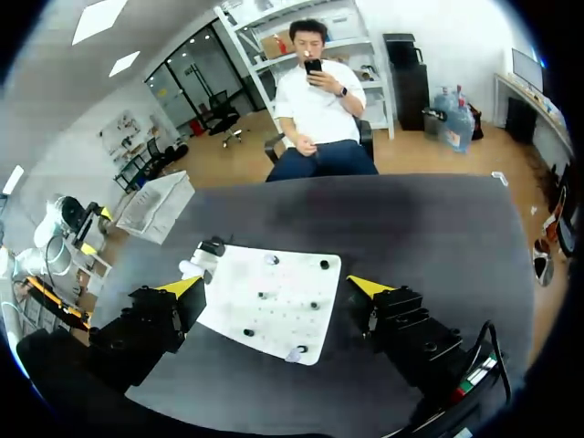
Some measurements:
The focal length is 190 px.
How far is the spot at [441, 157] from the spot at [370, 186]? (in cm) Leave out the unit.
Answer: 151.2
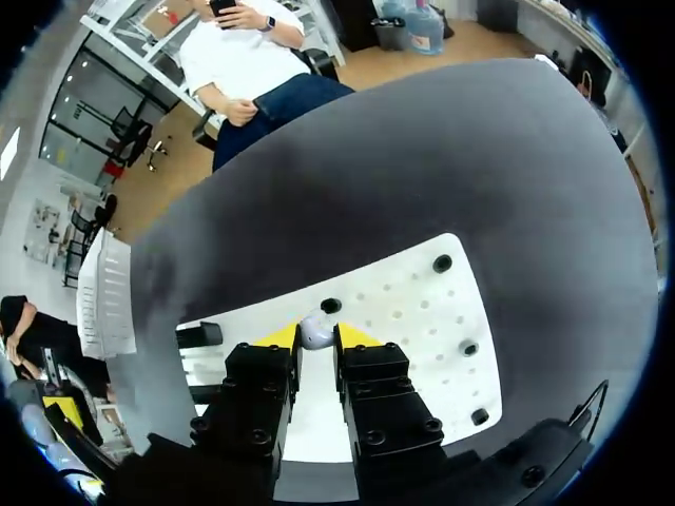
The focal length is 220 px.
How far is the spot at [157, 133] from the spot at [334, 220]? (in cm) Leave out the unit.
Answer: 382.4
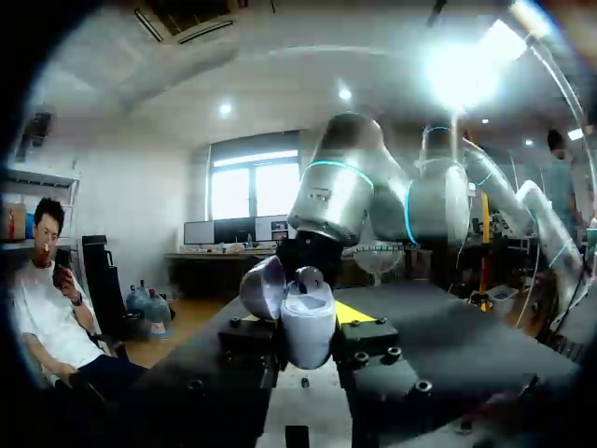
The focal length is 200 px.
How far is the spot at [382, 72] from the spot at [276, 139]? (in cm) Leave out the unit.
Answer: 193.1
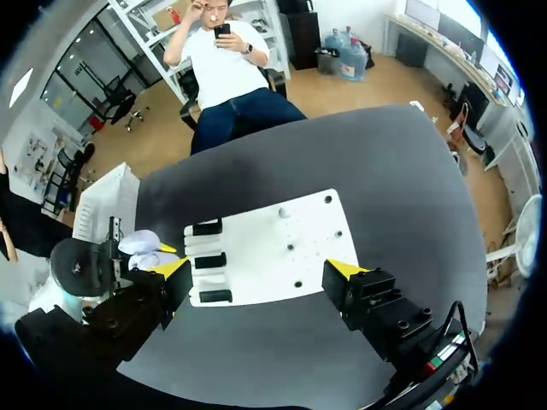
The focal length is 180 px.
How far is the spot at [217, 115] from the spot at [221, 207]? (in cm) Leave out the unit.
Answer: 64.1
